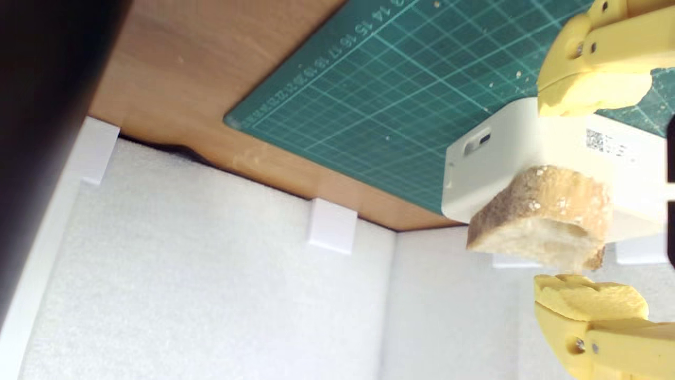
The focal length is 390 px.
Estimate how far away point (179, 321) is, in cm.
45.4
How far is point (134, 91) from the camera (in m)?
0.37
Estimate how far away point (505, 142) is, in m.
0.28
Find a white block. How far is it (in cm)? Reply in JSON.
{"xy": [331, 217], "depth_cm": 58.0}
